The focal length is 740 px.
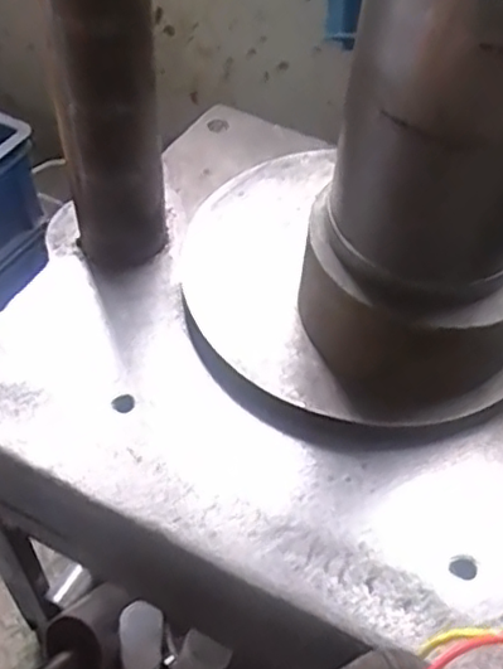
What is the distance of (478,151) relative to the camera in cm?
34.5

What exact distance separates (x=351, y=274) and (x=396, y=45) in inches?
5.30

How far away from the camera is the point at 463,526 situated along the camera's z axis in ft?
1.401

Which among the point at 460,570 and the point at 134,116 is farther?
the point at 134,116

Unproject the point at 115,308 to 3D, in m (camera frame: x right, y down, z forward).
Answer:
(-0.095, -0.018, 0.520)

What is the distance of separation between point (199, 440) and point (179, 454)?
0.59 inches

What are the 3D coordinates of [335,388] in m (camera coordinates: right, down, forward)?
(0.053, 0.034, 0.459)

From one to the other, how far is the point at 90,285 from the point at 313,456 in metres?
0.207

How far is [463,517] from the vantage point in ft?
1.412

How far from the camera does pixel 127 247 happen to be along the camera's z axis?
532mm

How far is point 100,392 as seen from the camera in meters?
0.472

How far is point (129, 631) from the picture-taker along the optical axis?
0.678 meters

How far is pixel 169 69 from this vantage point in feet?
3.803

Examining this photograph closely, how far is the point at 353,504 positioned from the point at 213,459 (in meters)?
0.088

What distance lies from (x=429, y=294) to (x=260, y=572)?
179 millimetres

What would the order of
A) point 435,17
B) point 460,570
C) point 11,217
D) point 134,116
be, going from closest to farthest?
1. point 435,17
2. point 460,570
3. point 134,116
4. point 11,217

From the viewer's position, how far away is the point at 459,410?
1.504 ft

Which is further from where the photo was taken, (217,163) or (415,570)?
(217,163)

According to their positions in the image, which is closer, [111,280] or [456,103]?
[456,103]

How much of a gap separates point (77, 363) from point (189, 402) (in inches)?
3.08

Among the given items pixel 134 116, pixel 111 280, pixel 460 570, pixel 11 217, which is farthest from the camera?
pixel 11 217

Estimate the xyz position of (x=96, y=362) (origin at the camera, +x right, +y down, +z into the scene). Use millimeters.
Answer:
(-101, 18, 486)

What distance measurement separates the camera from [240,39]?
106.1 centimetres
